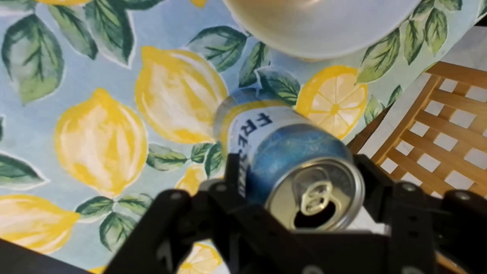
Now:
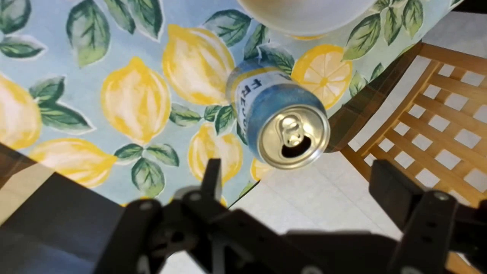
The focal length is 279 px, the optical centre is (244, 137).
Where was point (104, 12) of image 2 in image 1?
[55, 33]
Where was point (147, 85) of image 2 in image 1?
[115, 122]
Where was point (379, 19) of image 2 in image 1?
[398, 34]
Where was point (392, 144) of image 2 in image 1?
[396, 164]
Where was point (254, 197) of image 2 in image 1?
hidden
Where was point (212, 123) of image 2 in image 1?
[201, 165]
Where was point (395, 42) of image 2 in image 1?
[416, 61]
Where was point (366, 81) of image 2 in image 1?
[383, 106]
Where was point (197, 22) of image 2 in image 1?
[179, 42]
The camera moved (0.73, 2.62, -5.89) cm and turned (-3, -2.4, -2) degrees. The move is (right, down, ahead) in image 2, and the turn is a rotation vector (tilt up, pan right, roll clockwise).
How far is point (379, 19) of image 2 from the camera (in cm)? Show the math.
In image 1: (398, 34)
Lens distortion: small
With the camera's turn undone = (398, 34) rotated by (3, 2.4, 2) degrees = (421, 20)
Disparity in x = 421 - 379 = 42 px
Pixels from centre = 421 - 244 = 177 px
Depth = (focal length * move right - pixels from centre * move ahead) / disparity = (279 * 0.73 - 177 * (-5.89)) / 42 = (203.67 - (-1042.53)) / 42 = 1246.2 / 42 = 29.7 cm
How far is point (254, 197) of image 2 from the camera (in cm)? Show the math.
In image 1: hidden, so can't triangulate
Depth ≈ 148.2 cm
